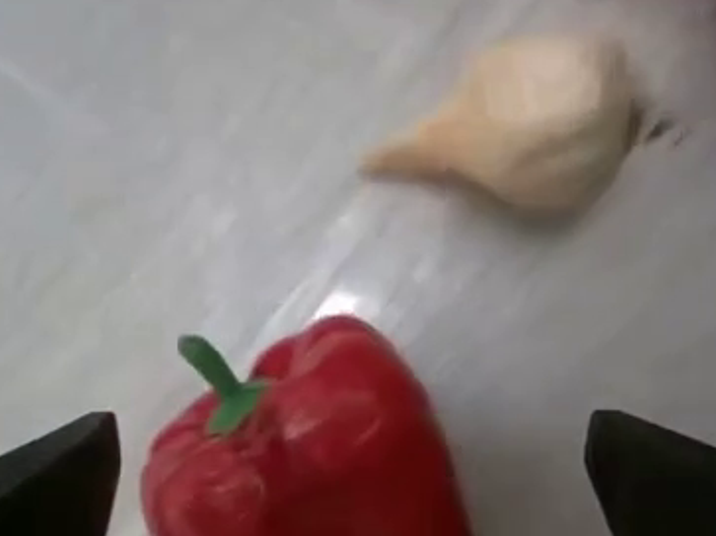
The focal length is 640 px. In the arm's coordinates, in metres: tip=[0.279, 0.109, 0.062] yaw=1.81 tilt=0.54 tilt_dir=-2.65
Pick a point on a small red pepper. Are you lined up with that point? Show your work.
Small red pepper: at (318, 495)
Going straight down, the gripper lands at: (355, 444)
Gap right in the image ≈ -0.007 m
Gap up in the image ≈ -0.010 m
Image right, in the arm's axes = (cos(yaw), sin(yaw)) = (cos(1.81), sin(1.81)) = (-0.237, 0.972)
Image up, in the arm's axes = (-sin(yaw), cos(yaw)) = (-0.972, -0.237)
Move = gap right * image right + gap up * image up = -0.007 * (-0.237, 0.972) + (-0.010) * (-0.972, -0.237) = (0.011, -0.004) m
Goal = tip + move = (0.279, 0.109) + (0.011, -0.004) = (0.290, 0.105) m
Distance to move = sqrt(0.011^2 + (-0.004)^2) = 0.012 m
Lined up (within 0.02 m)? 0.012 < 0.02, so yes
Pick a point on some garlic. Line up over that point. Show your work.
Garlic: at (523, 119)
Going straight down, the gripper lands at: (355, 444)
Gap right in the image ≈ 0.040 m
Gap up in the image ≈ 0.077 m
Image right, in the arm's axes = (cos(yaw), sin(yaw)) = (cos(1.81), sin(1.81)) = (-0.237, 0.972)
Image up, in the arm's axes = (-sin(yaw), cos(yaw)) = (-0.972, -0.237)
Move = gap right * image right + gap up * image up = 0.040 * (-0.237, 0.972) + 0.077 * (-0.972, -0.237) = (-0.084, 0.021) m
Goal = tip + move = (0.279, 0.109) + (-0.084, 0.021) = (0.195, 0.130) m
Distance to move = sqrt((-0.084)^2 + 0.021^2) = 0.087 m
Lined up before the move (within 0.02 m)? 0.087 >= 0.02, so no
